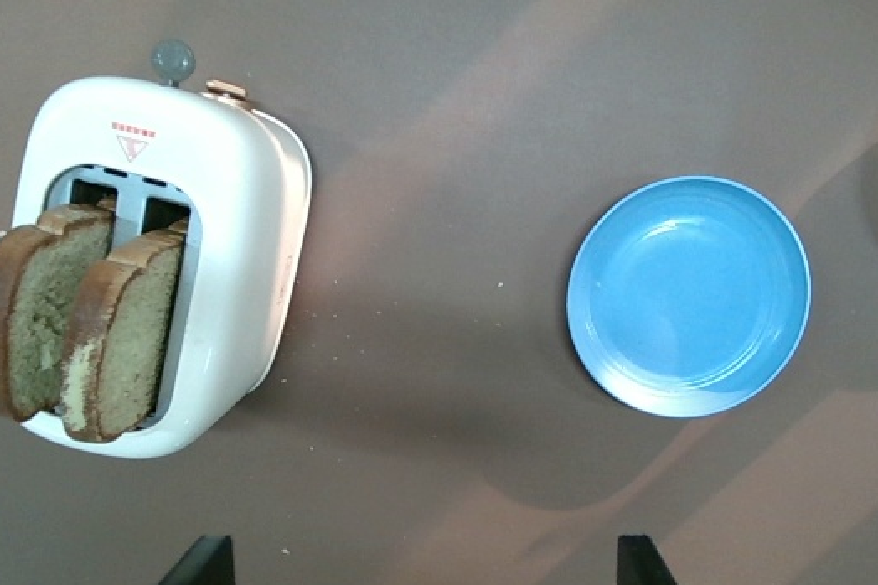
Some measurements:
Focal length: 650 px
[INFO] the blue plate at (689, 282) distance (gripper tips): 434 millimetres
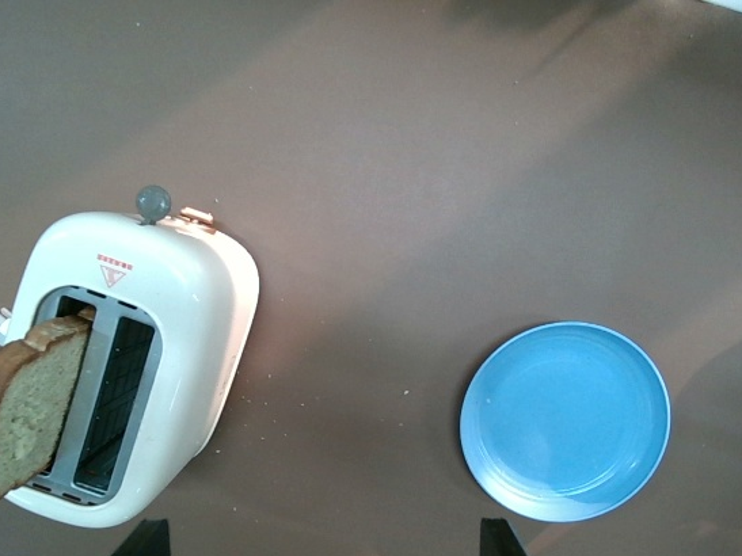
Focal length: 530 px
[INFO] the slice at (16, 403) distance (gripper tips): 237 millimetres
